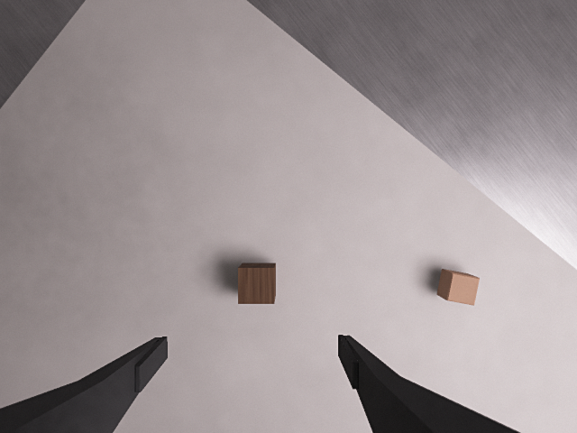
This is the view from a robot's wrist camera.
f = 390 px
depth of the block at (257,283)
25.4 cm
distance camera pixel (270,134)
27.5 cm
How far does pixel (132,245) lie from the point of view of this shot?
27.7 cm
Give me the range from the camera to pixel (163,176).
27.6 cm
